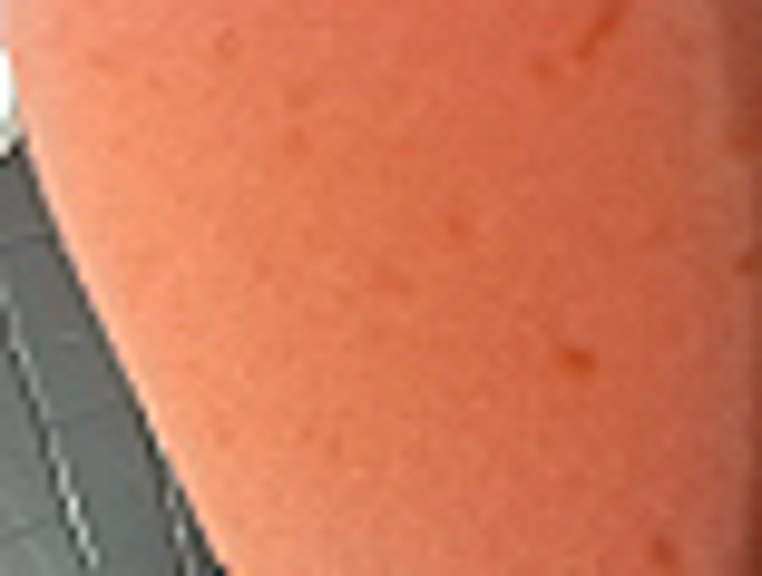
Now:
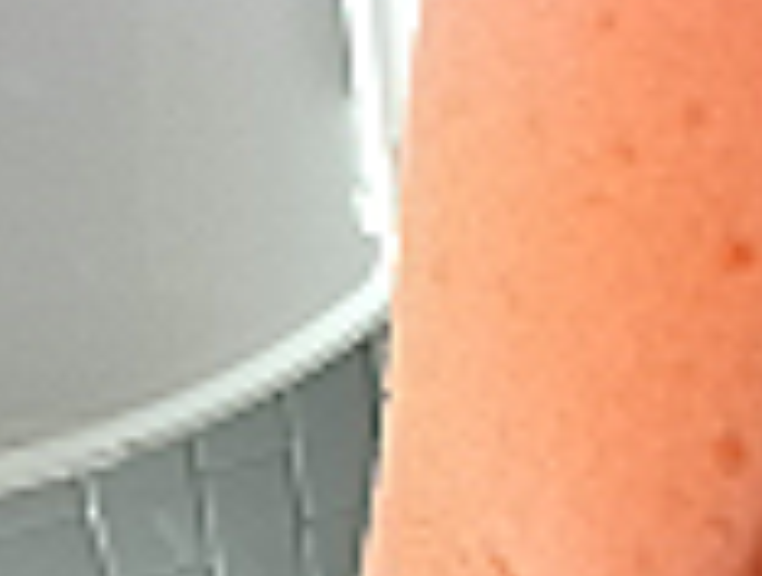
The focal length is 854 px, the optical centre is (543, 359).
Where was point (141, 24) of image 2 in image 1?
out of view
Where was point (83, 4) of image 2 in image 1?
out of view
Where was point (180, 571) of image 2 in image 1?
out of view
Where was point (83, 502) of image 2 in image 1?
out of view
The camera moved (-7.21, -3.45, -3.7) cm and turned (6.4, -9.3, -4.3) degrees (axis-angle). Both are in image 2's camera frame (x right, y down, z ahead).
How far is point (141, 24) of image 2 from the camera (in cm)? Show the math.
Match in image 1: out of view, so can't triangulate
Depth ~ 40.7 cm
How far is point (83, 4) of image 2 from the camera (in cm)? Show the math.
Match in image 1: out of view, so can't triangulate
Depth ~ 40.0 cm
